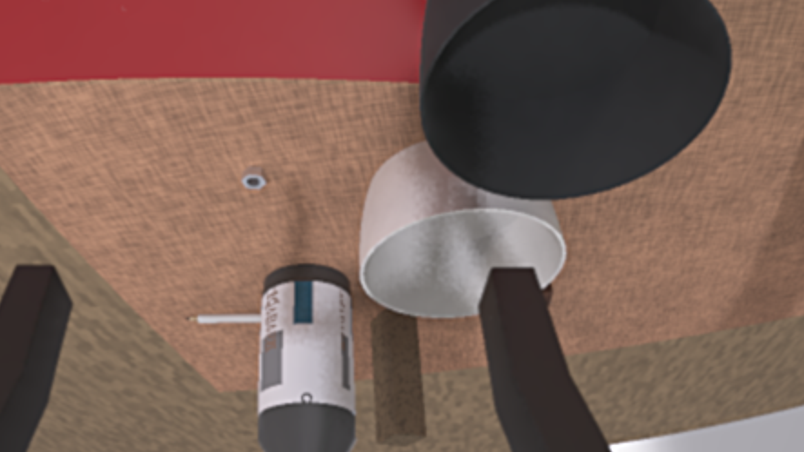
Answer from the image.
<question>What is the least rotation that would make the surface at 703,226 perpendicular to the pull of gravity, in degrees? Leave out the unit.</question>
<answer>0</answer>
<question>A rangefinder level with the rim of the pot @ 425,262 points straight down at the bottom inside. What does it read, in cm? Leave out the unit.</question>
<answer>5.3</answer>
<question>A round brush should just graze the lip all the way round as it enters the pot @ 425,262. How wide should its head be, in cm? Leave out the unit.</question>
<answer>11.7</answer>
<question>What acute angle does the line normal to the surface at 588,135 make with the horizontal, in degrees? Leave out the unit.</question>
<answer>9</answer>
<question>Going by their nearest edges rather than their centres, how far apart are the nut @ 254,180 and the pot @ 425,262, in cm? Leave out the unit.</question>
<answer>6.0</answer>
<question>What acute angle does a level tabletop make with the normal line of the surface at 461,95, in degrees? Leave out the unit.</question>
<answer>11</answer>
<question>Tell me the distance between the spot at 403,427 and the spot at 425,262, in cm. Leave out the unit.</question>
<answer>13.2</answer>
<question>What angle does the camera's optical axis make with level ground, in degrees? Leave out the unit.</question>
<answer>35</answer>
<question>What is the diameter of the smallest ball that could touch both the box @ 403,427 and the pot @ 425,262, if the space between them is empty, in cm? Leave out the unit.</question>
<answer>9.4</answer>
